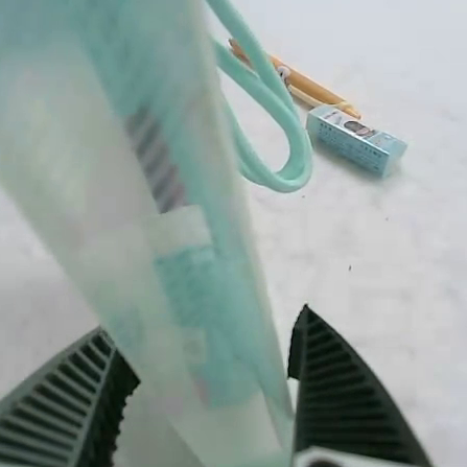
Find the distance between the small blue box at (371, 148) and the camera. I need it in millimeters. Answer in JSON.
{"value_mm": 233}
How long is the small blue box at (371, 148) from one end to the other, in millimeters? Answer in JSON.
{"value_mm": 53}
